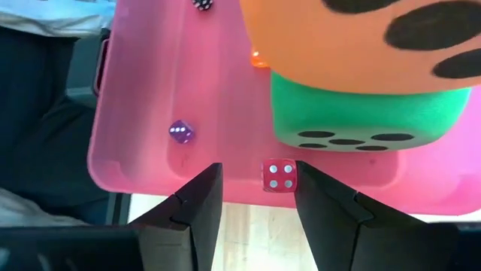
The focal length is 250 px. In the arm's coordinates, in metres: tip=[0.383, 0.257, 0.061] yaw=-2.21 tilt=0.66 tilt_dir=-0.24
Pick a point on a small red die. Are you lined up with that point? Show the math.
Small red die: pixel (279, 170)
Where the gripper would land if lowered straight down: (262, 176)
Error right in the image ≈ 0.009 m
Error up in the image ≈ 0.002 m
Image right, in the arm's axes = (cos(yaw), sin(yaw)) = (cos(-2.21), sin(-2.21)) = (-0.597, -0.803)
Image up, in the arm's axes = (-sin(yaw), cos(yaw)) = (0.803, -0.597)
Move = error right × image right + error up × image up = 0.009 × (-0.597, -0.803) + 0.002 × (0.803, -0.597) = (-0.004, -0.008) m
Target = tip + move = (0.383, 0.257) + (-0.004, -0.008) = (0.379, 0.249) m
Distance to move = √((-0.004)² + (-0.008)²) = 0.009 m
Lined up (within 0.02 m)? 0.009 < 0.02, so yes
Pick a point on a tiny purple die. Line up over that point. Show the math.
Tiny purple die: pixel (181, 132)
Where the gripper would land if lowered straight down: (262, 176)
Error right in the image ≈ -0.072 m
Error up in the image ≈ 0.038 m
Image right, in the arm's axes = (cos(yaw), sin(yaw)) = (cos(-2.21), sin(-2.21)) = (-0.597, -0.803)
Image up, in the arm's axes = (-sin(yaw), cos(yaw)) = (0.803, -0.597)
Move = error right × image right + error up × image up = -0.072 × (-0.597, -0.803) + 0.038 × (0.803, -0.597) = (0.073, 0.035) m
Target = tip + move = (0.383, 0.257) + (0.073, 0.035) = (0.456, 0.292) m
Distance to move = √(0.073² + 0.035²) = 0.081 m
Lined up already (within 0.02 m)? 0.081 ≥ 0.02, so no
